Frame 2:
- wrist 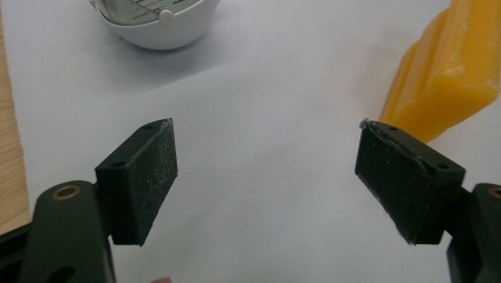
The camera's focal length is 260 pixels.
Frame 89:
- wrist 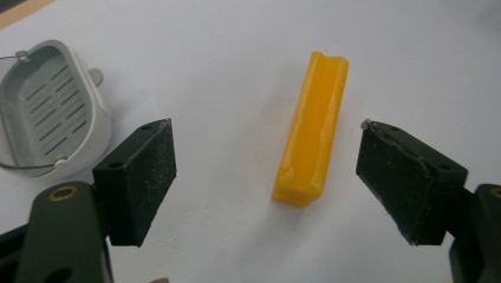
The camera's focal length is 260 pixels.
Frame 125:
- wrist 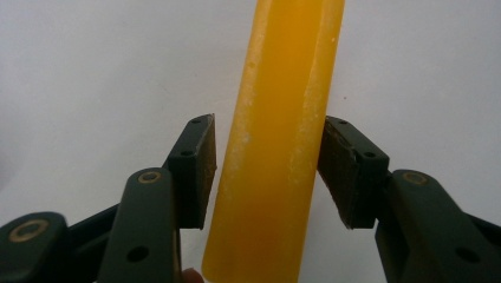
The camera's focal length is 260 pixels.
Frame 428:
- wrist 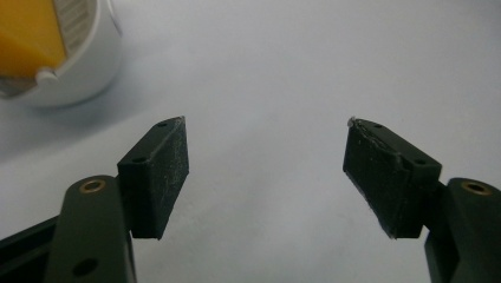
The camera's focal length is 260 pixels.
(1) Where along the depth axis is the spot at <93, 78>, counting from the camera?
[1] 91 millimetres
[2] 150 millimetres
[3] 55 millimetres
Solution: 2
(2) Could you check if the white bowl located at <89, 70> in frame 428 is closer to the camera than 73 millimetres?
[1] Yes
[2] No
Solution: 2
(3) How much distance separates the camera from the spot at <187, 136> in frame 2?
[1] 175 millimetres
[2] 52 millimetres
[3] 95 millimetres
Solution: 1
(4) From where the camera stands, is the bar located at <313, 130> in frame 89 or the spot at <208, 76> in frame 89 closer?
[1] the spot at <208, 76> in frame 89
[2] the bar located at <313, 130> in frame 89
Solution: 2
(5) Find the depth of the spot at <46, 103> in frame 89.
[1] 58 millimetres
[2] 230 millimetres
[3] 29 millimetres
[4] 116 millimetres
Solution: 2
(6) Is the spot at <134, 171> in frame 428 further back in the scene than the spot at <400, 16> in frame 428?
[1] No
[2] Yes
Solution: 1
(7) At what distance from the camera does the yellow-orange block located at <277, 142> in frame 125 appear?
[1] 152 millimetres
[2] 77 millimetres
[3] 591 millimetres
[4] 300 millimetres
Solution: 2
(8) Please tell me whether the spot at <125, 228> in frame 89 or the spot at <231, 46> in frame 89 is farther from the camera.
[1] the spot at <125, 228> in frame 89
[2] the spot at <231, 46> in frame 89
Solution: 2
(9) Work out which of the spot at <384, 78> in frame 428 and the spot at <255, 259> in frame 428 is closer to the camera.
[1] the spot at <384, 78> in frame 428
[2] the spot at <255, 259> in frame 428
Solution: 2
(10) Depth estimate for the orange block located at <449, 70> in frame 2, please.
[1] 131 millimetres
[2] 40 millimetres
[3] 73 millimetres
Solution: 1
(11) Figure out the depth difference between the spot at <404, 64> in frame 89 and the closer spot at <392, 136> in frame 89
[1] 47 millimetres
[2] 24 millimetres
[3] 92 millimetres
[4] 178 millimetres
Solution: 4
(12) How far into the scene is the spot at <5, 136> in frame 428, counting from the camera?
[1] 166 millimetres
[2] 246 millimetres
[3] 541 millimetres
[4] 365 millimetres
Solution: 1
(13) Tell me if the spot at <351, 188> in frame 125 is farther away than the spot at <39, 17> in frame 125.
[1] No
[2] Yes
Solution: 1
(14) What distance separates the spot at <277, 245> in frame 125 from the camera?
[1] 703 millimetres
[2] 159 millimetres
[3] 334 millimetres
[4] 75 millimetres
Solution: 4
